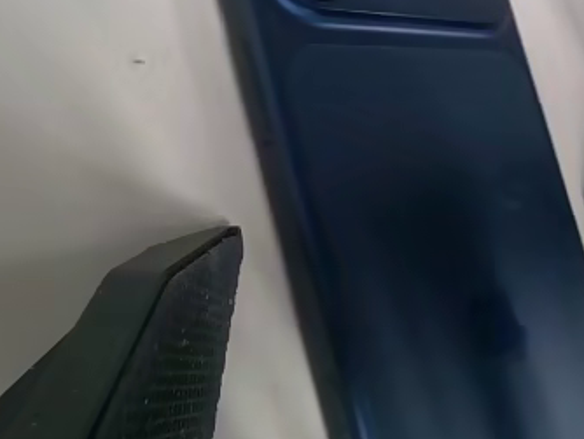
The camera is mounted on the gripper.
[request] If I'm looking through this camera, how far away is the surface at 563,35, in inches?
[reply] about 7.2 inches
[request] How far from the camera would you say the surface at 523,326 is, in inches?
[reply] about 5.2 inches
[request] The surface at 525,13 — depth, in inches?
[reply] about 6.8 inches
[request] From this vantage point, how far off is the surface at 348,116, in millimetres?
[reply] about 115 millimetres
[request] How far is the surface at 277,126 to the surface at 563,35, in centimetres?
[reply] about 11.3 centimetres
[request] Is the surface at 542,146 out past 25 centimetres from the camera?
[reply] no
